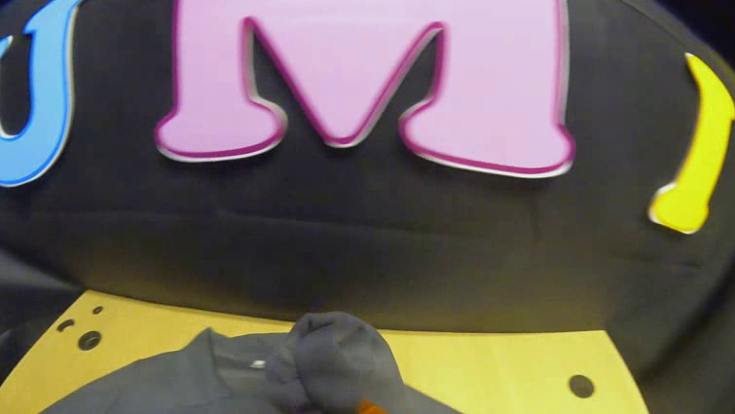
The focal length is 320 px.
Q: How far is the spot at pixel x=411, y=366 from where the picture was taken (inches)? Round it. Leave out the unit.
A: 15
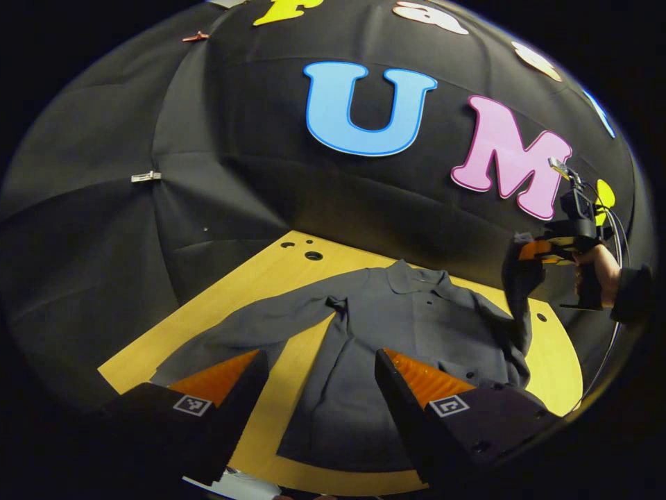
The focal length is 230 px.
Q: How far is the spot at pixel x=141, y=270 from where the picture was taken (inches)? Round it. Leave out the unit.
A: 21
